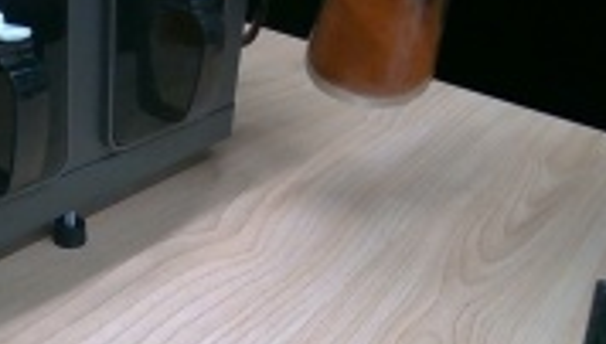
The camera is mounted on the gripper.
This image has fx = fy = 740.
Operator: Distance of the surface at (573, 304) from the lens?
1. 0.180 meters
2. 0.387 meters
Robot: 2
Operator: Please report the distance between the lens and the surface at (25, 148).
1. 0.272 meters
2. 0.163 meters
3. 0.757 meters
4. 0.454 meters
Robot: 1
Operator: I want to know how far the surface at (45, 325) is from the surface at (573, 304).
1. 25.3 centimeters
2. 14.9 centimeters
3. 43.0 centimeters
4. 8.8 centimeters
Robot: 1
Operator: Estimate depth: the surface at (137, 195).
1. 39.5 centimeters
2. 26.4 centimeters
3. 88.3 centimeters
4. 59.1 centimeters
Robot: 1
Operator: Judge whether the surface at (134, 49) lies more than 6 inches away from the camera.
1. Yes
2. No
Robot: 1
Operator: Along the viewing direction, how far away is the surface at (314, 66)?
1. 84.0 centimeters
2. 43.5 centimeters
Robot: 2
